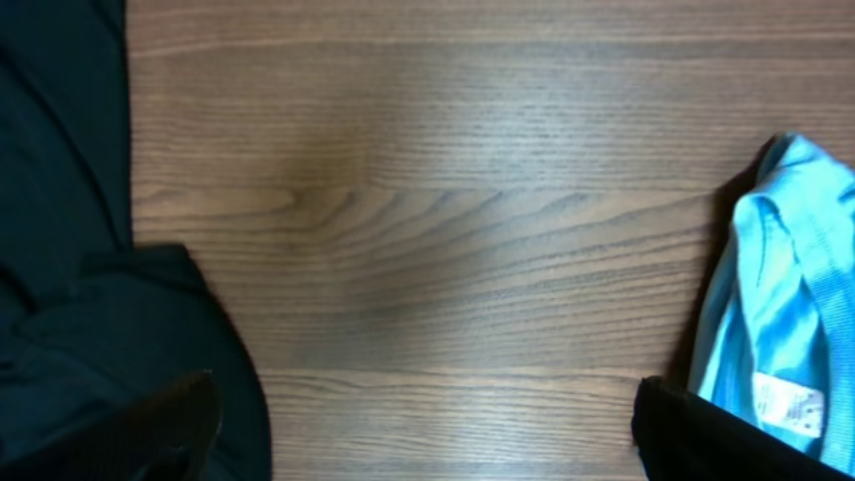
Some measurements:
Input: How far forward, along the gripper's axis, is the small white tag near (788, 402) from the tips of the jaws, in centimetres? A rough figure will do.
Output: 13 centimetres
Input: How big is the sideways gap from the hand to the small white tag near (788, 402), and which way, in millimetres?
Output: 223 millimetres right
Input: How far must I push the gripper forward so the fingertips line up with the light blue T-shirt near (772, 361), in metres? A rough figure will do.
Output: 0.14 metres
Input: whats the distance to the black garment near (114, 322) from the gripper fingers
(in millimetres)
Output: 275 millimetres
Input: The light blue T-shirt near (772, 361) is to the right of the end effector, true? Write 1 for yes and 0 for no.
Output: 1
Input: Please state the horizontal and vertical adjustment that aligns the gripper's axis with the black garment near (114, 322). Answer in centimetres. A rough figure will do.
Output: 20 centimetres left; 10 centimetres down
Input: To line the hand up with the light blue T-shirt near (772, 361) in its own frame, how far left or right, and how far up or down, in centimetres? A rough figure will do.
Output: 21 centimetres right; 11 centimetres down
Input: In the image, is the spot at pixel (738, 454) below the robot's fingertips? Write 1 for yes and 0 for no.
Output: 1
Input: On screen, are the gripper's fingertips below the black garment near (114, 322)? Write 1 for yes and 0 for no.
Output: 1
